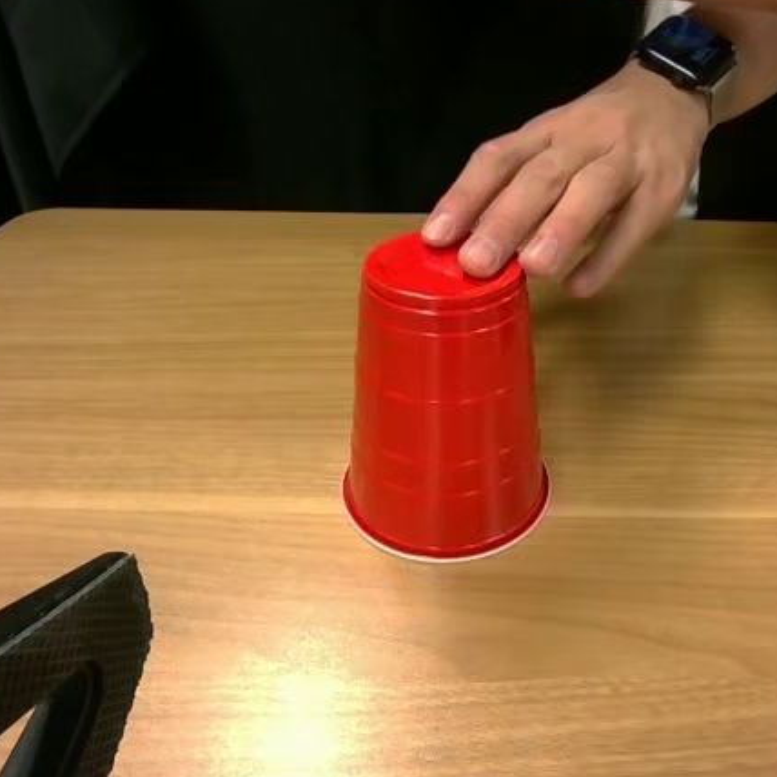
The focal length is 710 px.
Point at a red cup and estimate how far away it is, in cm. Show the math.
Location: (447, 483)
Opposite edges: (357, 392), (536, 407)
Size in pixels = √((536 − 357)² + (407 − 392)²) = 180 px
True size ≈ 7.1 cm
Distance from the camera = focal length × true size / size in pixels = 710 × 7.1 / 180 = 28.0 cm
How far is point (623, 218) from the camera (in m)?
0.30
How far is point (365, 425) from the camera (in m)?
0.29
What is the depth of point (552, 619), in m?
0.27
